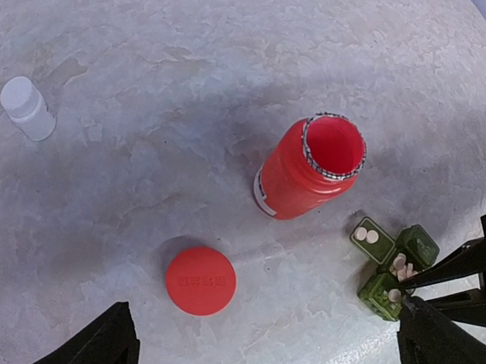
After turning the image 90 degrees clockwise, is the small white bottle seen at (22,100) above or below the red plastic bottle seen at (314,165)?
Above.
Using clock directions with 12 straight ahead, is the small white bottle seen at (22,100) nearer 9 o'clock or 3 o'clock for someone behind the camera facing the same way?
9 o'clock.
